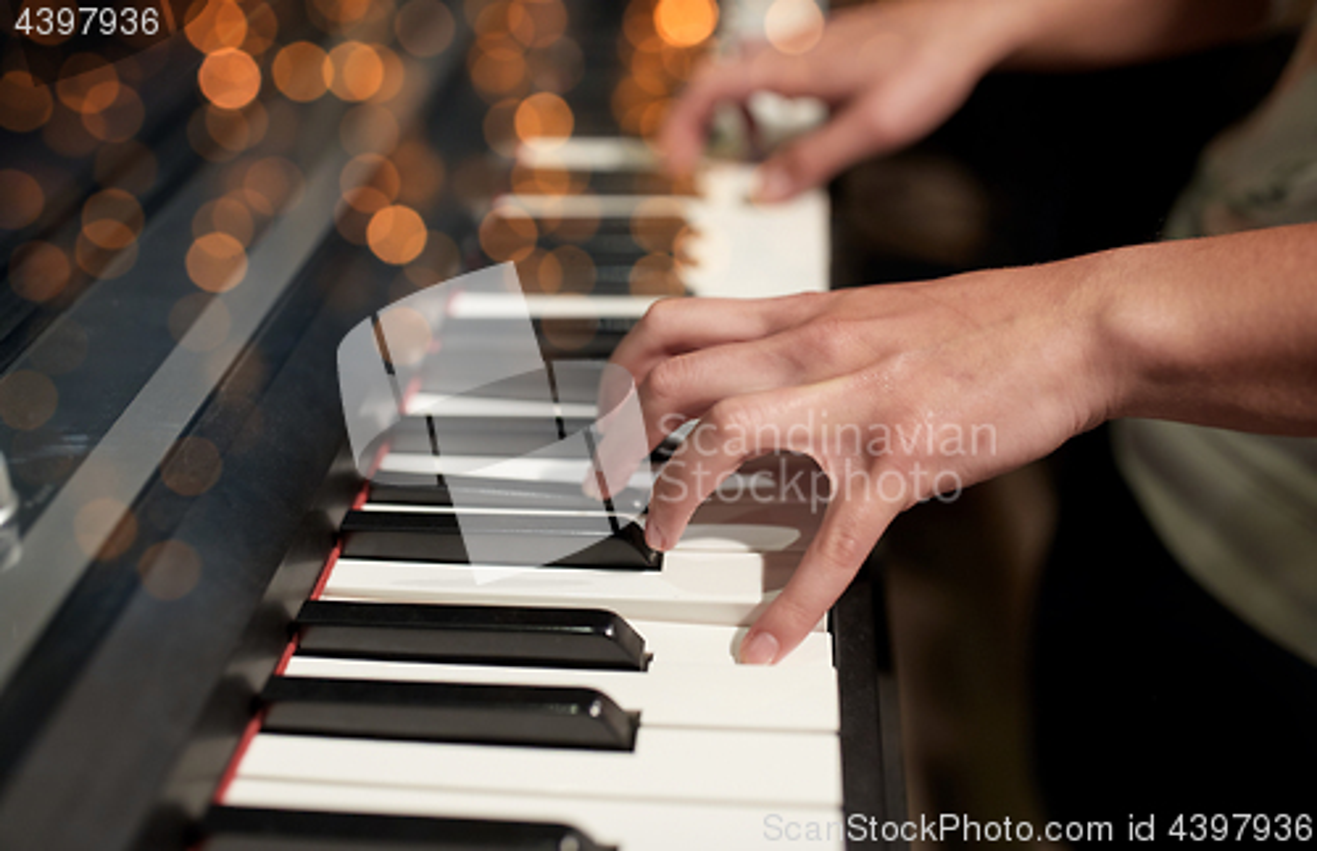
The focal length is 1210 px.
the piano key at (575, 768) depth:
291 mm
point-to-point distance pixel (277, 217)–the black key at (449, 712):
189 mm
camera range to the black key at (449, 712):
296 mm
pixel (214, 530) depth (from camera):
308 mm
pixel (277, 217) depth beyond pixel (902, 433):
79 mm
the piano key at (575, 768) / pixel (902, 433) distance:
120 mm
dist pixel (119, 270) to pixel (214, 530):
103 mm
